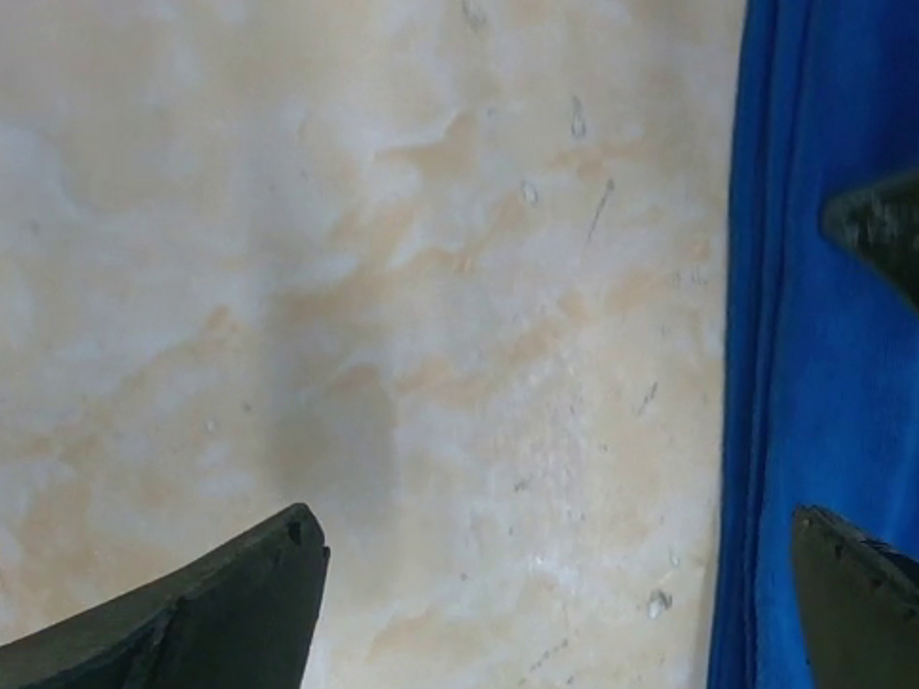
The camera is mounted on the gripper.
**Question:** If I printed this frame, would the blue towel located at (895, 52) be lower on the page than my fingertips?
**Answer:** no

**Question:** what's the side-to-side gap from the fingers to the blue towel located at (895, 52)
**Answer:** right 10.8 centimeters

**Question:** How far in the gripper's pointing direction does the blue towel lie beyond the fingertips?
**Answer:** 17.5 centimeters

